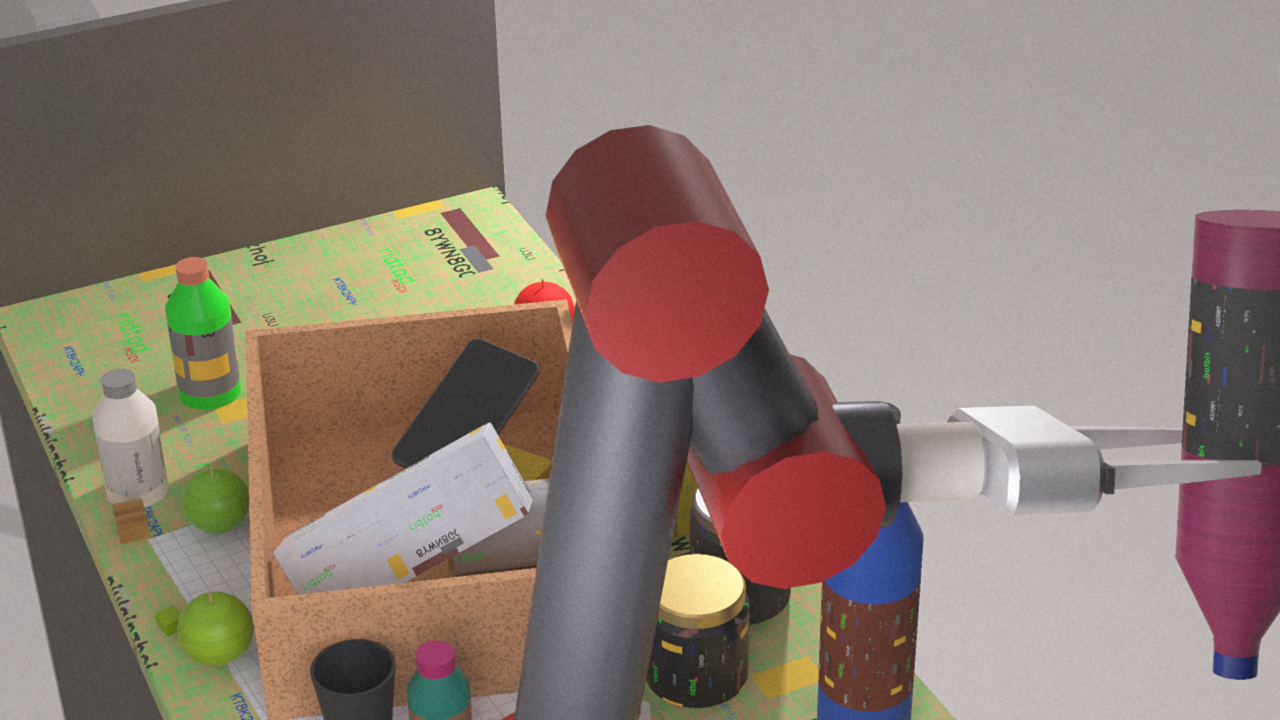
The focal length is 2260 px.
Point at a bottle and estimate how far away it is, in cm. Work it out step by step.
Location: (129, 441)
Edge pixels: (116, 369), (138, 498)
Size in the image = √((138 - 116)² + (498 - 369)²) = 131 px
Real size ≈ 12.4 cm
Depth = focal length · real size / size in the image = 2260 · 12.4 / 131 = 213.9 cm
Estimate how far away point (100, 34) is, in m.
2.254
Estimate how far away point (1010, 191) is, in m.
4.403
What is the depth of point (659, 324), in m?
1.272
